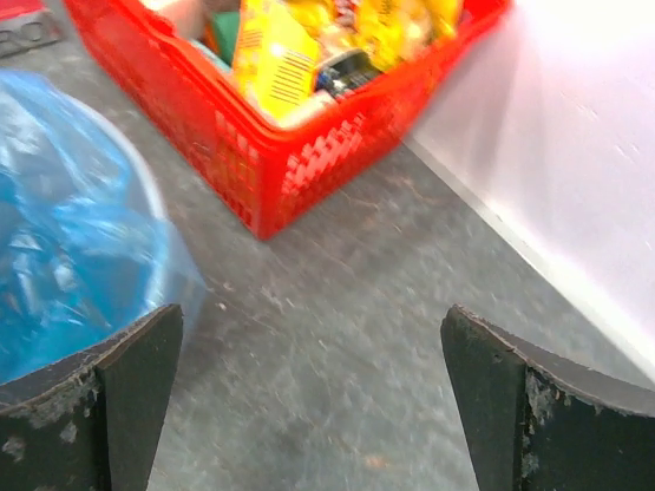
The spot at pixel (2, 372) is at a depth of 0.312 m.
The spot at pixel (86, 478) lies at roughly 0.086 m from the camera.
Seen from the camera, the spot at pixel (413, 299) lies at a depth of 0.565 m.
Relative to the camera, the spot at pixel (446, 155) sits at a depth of 0.675 m.
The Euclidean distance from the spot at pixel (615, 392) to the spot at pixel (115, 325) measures 0.331 m.
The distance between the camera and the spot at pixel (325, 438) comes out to 0.472 m.
